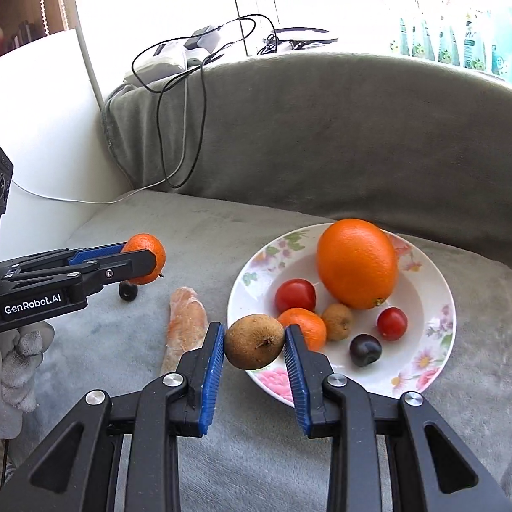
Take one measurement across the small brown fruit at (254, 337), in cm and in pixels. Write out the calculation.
True span: about 2.5 cm
Edges: (254, 314), (254, 370)
Apparent span = 370 - 314 = 56 px
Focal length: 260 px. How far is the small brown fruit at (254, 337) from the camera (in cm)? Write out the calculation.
Depth = focal length * true span / apparent span = 260 * 2.5 / 56 = 11.6 cm
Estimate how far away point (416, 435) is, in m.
0.047
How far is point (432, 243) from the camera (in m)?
0.238
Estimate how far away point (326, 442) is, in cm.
13.5
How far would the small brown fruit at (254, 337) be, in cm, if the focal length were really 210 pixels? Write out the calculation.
Depth = focal length * true span / apparent span = 210 * 2.5 / 56 = 9.4 cm
